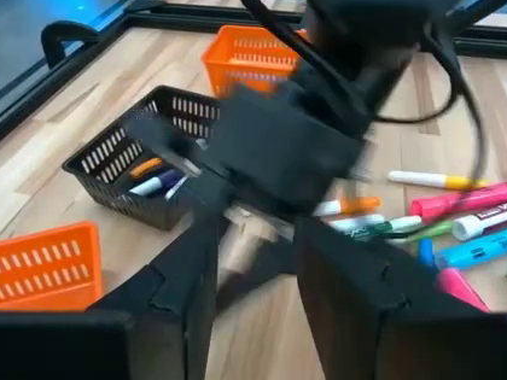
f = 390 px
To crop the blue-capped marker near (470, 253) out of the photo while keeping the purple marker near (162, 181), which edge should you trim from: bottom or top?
bottom
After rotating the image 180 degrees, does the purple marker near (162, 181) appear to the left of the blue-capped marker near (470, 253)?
no
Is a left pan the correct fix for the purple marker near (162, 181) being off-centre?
yes
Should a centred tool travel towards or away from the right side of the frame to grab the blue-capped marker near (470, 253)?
towards
